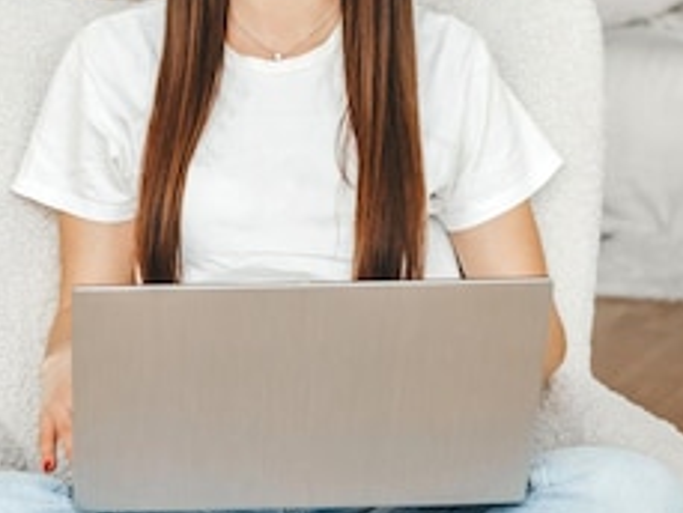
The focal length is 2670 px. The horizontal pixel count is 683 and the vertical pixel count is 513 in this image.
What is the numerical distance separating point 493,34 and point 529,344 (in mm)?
572

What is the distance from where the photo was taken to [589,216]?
2.34 metres

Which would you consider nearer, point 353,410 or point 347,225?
point 353,410

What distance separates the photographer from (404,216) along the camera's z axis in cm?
221

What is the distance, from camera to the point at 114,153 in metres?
2.25

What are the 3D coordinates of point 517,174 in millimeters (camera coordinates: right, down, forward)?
(149, -69, 2262)

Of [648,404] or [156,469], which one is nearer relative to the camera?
[156,469]

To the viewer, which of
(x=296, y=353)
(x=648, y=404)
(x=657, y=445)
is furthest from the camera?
(x=648, y=404)

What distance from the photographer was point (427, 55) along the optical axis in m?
2.28

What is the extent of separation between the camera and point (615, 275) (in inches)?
193

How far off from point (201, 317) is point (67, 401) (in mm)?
408

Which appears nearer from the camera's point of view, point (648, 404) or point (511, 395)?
point (511, 395)

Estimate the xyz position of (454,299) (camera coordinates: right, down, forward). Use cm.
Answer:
(8, 3, 182)

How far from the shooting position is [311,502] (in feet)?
6.18

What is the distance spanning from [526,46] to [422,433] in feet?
1.91

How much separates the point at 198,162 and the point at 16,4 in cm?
25

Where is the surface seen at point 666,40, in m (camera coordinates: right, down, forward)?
(0.64, -0.42, 5.24)

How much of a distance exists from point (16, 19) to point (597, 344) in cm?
233

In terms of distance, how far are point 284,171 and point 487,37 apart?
246 millimetres

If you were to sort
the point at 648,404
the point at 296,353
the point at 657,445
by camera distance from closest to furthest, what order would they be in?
the point at 296,353 → the point at 657,445 → the point at 648,404

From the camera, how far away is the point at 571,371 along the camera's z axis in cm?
231

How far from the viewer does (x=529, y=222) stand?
7.43ft

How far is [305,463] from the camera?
186cm
